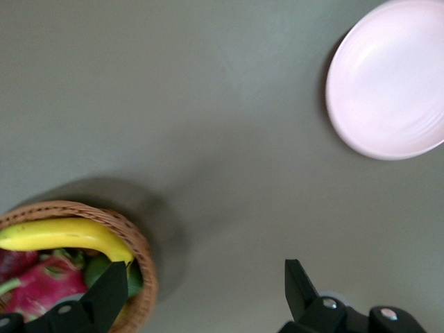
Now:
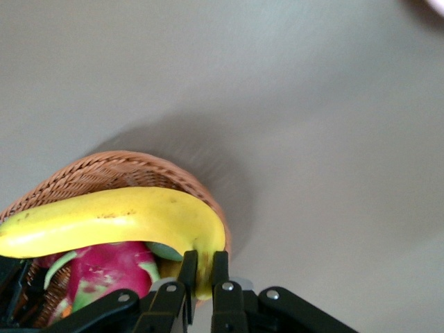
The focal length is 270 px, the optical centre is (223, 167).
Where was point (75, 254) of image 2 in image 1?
[19, 283]
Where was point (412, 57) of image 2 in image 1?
[328, 165]
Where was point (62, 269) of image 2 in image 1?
[3, 296]
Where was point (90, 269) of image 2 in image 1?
[28, 299]
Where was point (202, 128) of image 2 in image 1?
[153, 188]
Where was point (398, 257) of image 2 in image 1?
hidden
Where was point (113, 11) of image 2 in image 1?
[94, 84]
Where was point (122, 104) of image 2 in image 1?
[88, 157]
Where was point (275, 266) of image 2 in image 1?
[199, 312]
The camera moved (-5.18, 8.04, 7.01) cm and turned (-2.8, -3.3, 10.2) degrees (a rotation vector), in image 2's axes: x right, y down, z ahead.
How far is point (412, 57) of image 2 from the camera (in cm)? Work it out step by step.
Match in image 1: (328, 165)
Lens distortion: small
With the camera's turn undone = (328, 165) rotated by (2.8, 3.3, -10.2) degrees = (343, 131)
Disparity in y = 131 - 57 = 74 px
Pixels from centre = 131 - 167 = -36 px
Depth = (focal length · move down - pixels from centre · move ahead) / disparity = (270 · 8.04 - (-36) · 7.01) / 74 = (2170.8 - (-252.36)) / 74 = 2423.16 / 74 = 32.7 cm
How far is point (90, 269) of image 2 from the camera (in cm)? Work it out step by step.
Match in image 1: (28, 299)
Lens distortion: small
With the camera's turn undone = (28, 299) rotated by (2.8, 3.3, -10.2) degrees = (78, 308)
Disparity in y = 308 - 269 = 39 px
Pixels from centre = 308 - 167 = 141 px
Depth = (focal length · move down - pixels from centre · move ahead) / disparity = (270 · 8.04 - 141 · 7.01) / 39 = (2170.8 - 988.41) / 39 = 1182.39 / 39 = 30.3 cm
